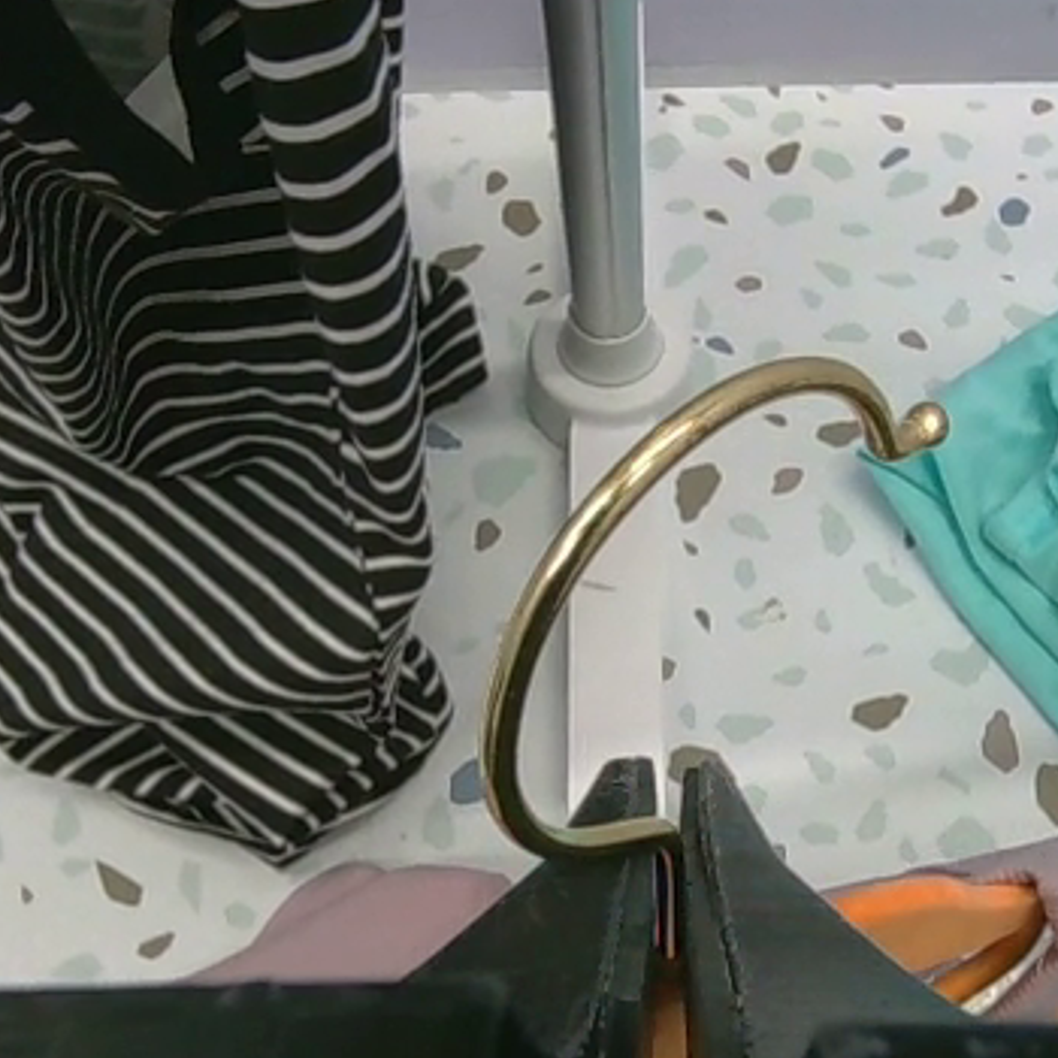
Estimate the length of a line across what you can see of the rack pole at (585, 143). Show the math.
True span ≈ 2.2 cm
Opposite edges: (556, 145), (638, 142)
Apparent span = √((638 − 556)² + (145 − 142)²) = 82 px
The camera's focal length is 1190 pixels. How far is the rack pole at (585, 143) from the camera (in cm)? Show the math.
Depth = focal length × true span / apparent span = 1190 × 2.2 / 82 = 31.9 cm
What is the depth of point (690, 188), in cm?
47.4
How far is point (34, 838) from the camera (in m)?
0.351
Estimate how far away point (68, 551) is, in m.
0.331
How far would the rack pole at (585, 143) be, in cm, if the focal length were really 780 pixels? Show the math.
Depth = focal length × true span / apparent span = 780 × 2.2 / 82 = 20.9 cm
